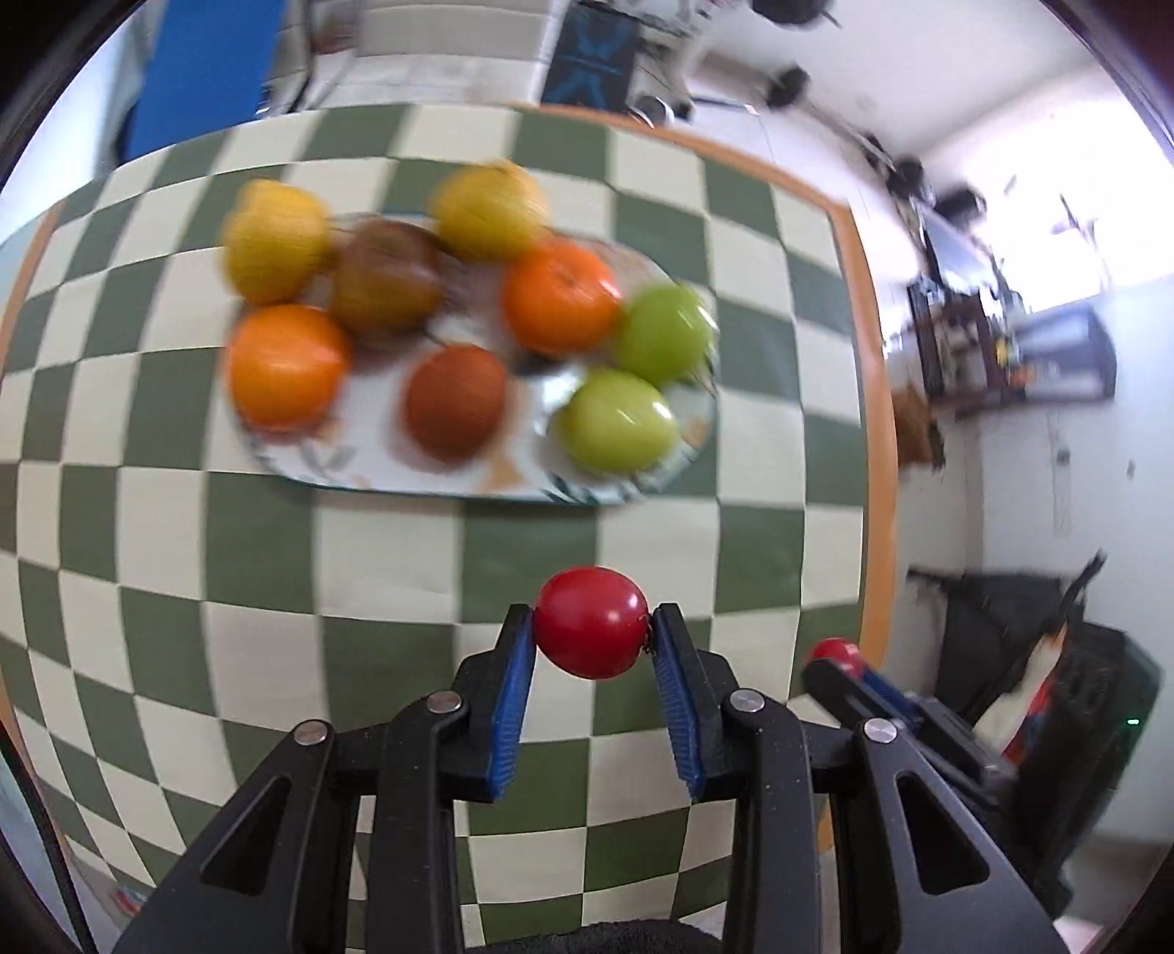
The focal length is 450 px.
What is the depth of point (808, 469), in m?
0.315
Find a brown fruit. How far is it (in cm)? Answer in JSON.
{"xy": [454, 398], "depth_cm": 18.3}
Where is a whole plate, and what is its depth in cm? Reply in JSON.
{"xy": [360, 448], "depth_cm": 21.2}
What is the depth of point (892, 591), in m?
0.342
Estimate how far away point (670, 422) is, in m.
0.223
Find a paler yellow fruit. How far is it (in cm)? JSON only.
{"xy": [491, 210], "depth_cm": 17.4}
